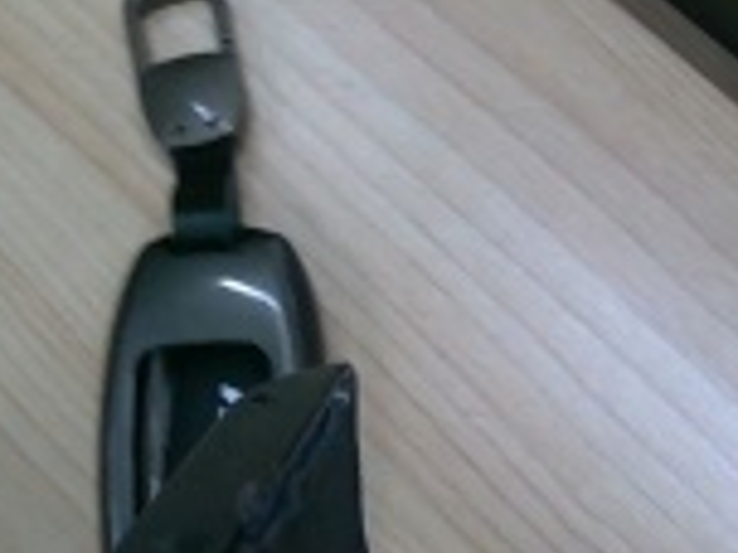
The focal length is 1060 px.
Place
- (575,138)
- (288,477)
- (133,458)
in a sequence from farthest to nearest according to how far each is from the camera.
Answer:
(575,138)
(133,458)
(288,477)

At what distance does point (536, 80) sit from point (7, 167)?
111 millimetres

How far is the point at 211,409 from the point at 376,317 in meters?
0.038

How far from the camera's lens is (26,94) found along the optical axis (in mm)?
243

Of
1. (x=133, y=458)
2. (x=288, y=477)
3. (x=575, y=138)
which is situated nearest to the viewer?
(x=288, y=477)

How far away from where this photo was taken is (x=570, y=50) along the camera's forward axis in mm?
226

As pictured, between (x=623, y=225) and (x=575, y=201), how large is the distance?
0.011m

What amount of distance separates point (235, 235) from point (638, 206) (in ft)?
0.260

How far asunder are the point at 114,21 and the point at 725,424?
0.155 metres

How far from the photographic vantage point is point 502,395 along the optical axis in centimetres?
20.4

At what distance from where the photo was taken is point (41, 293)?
0.746ft

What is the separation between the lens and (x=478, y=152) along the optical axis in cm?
22.1

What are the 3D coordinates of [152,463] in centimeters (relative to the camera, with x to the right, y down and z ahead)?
(-3.7, 3.3, 19.3)

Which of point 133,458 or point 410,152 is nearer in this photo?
point 133,458

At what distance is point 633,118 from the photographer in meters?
0.218

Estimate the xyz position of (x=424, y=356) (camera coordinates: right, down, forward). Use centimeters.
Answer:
(1.2, 1.6, 20.9)

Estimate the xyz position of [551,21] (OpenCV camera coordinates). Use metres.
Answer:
(0.040, -0.055, 0.229)

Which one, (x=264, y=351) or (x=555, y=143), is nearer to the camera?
(x=264, y=351)

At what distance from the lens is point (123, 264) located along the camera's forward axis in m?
0.226

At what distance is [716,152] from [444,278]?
2.44 inches

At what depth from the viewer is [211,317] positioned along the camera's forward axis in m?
0.199

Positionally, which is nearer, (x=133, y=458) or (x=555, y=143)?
(x=133, y=458)

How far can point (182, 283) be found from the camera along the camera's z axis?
20.2 cm
